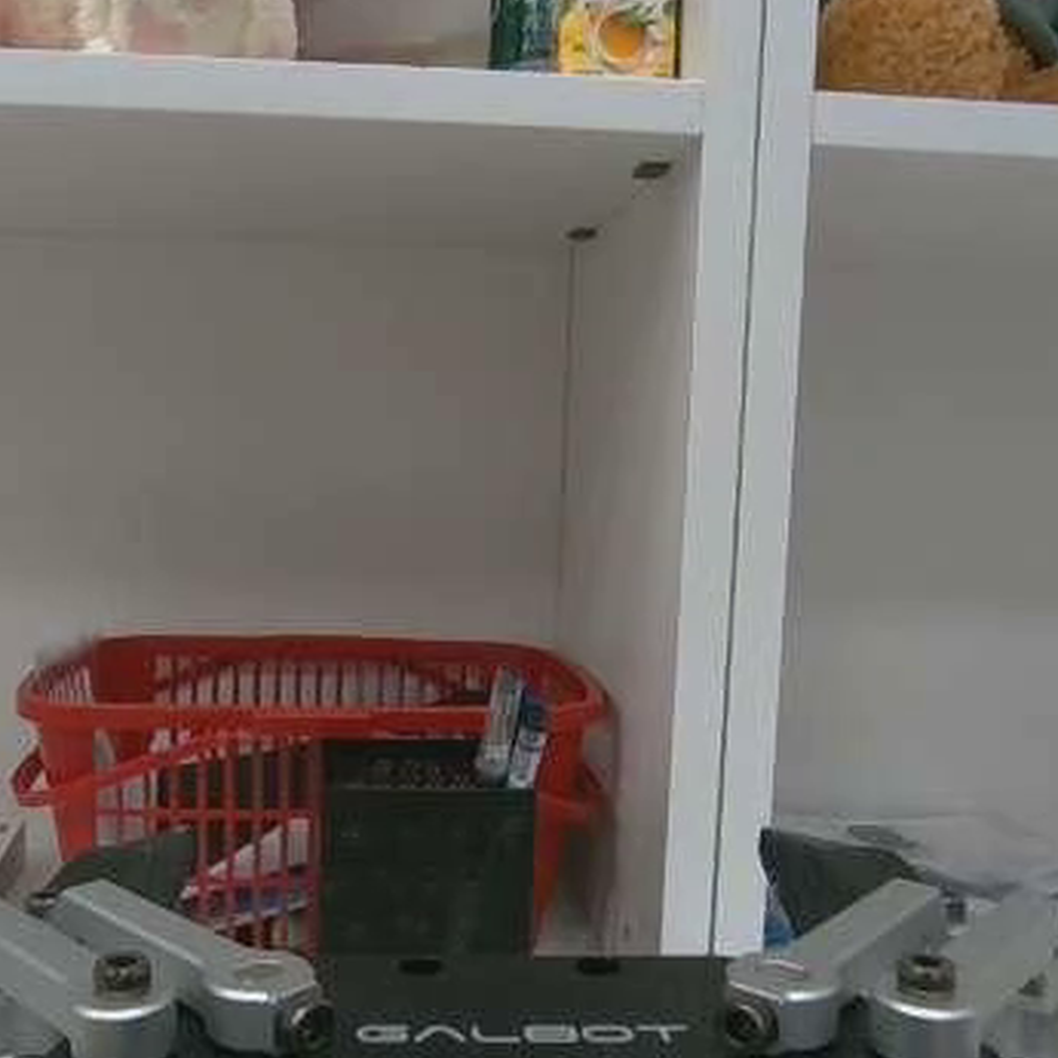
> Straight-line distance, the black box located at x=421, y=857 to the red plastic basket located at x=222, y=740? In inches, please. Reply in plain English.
approx 4.3 inches
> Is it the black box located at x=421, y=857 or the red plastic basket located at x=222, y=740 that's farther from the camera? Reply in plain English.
The red plastic basket.
